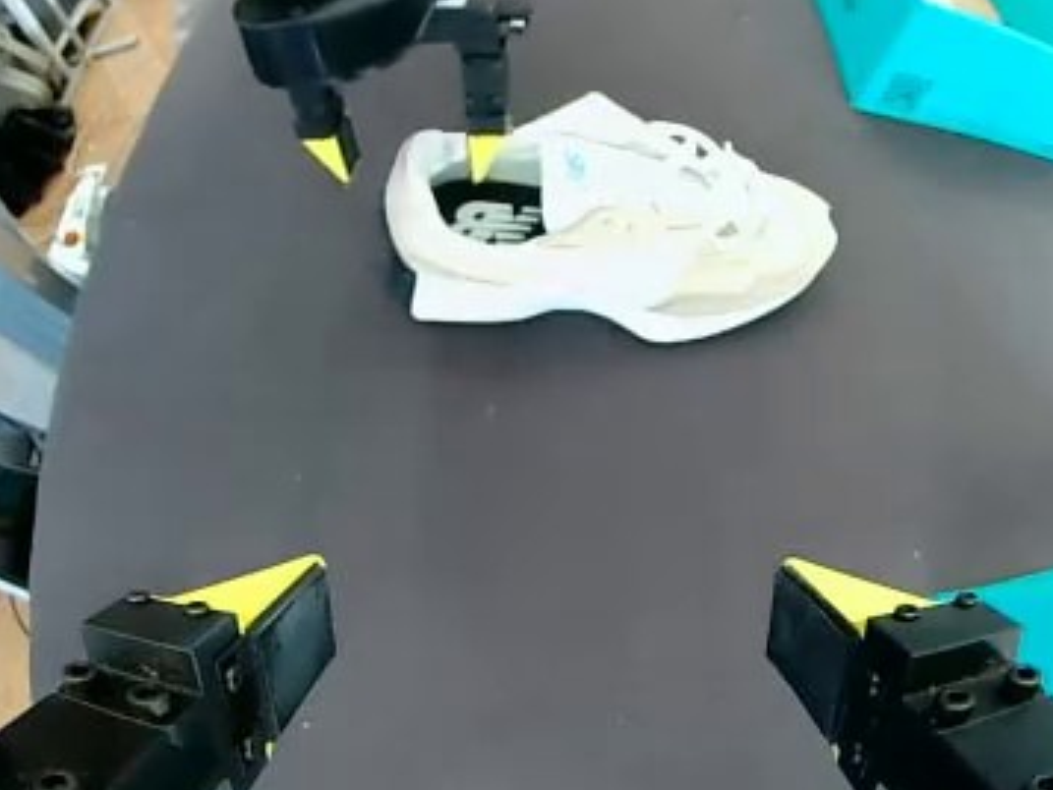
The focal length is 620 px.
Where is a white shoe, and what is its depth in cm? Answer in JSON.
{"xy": [635, 222], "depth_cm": 33.5}
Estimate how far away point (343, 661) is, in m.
0.324
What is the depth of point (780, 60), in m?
0.498
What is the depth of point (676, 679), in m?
0.329
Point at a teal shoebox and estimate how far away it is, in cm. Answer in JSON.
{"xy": [1033, 84], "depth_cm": 39.8}
